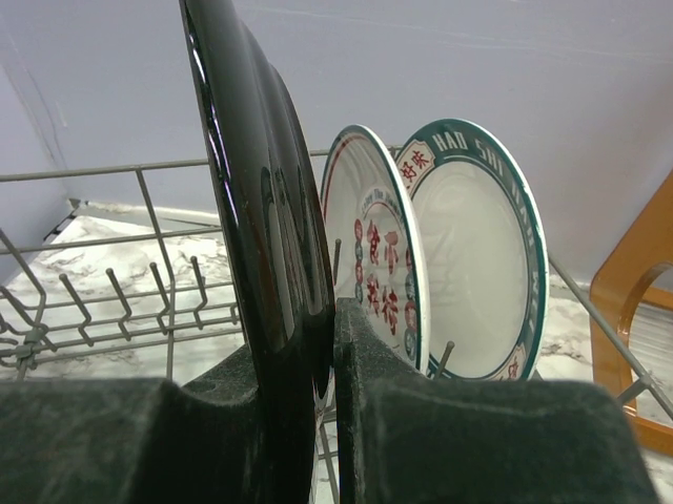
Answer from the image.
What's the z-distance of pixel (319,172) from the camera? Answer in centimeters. 43.9 cm
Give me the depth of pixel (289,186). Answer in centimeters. 10.1 cm
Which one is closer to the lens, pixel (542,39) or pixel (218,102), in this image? pixel (218,102)
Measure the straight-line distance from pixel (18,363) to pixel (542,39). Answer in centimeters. 49.0 cm
